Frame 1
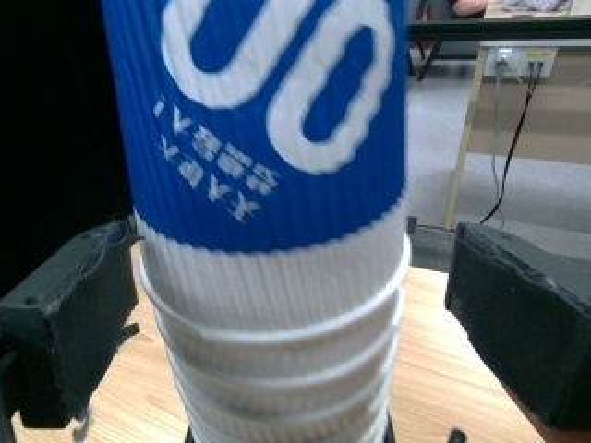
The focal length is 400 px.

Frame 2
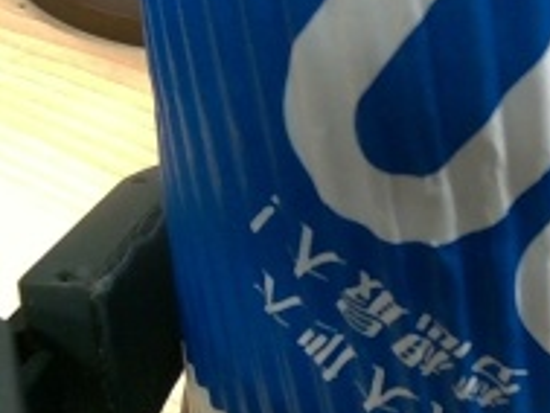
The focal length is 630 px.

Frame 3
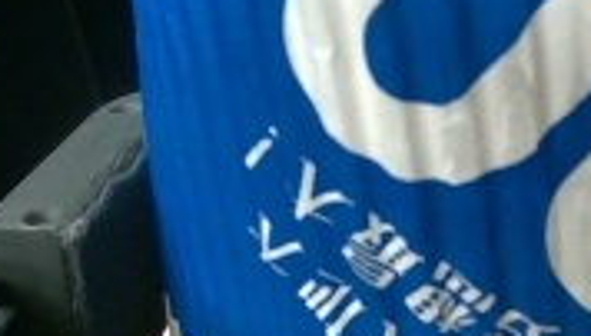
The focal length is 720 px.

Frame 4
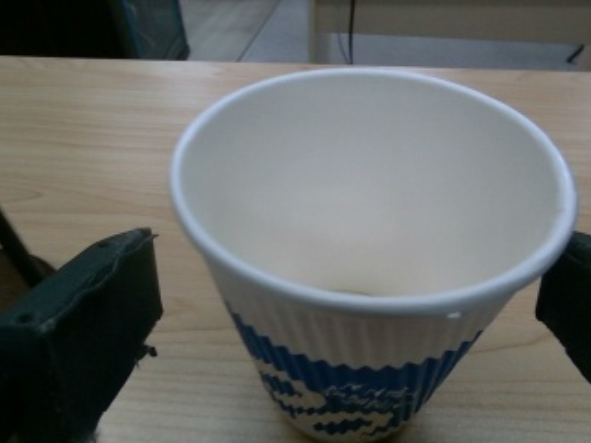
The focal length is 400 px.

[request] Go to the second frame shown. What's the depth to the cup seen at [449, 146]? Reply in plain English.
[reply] The camera is 4.6 centimetres from the cup seen at [449, 146].
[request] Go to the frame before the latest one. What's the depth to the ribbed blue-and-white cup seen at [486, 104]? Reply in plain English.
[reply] Depth: 4.7 centimetres.
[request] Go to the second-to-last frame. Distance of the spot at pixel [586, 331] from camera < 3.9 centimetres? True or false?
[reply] False.
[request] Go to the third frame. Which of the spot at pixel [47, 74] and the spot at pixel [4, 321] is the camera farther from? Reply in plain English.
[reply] The spot at pixel [47, 74] is further away.
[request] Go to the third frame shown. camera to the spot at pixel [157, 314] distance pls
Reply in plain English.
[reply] Roughly 8.6 centimetres.
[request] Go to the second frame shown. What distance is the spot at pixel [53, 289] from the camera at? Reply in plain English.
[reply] The spot at pixel [53, 289] sits about 6.9 centimetres away.
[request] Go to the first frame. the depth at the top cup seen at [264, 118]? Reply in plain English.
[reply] 7.7 centimetres, roughly.
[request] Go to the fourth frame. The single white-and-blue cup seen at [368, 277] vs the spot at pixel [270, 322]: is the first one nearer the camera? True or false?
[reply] False.
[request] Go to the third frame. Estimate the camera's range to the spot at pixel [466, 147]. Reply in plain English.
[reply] 4.9 centimetres or so.
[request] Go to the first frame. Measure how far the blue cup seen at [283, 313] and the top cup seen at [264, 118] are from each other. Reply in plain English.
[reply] It's about 4.4 centimetres.
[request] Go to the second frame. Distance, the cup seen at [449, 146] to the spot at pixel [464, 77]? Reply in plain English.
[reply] Approximately 0.5 centimetres.
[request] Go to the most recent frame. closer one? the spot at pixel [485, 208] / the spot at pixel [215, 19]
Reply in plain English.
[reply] It's the spot at pixel [485, 208].
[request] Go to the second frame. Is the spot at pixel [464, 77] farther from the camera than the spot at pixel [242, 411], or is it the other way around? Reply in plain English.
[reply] I'd go with the spot at pixel [242, 411].
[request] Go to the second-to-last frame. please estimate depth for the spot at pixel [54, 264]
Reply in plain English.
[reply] Looks like 7.0 centimetres.
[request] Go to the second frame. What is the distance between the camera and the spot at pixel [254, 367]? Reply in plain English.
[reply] Looks like 6.4 centimetres.
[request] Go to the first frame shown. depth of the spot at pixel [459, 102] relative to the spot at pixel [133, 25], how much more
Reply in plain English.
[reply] Around 278.9 centimetres, I think.
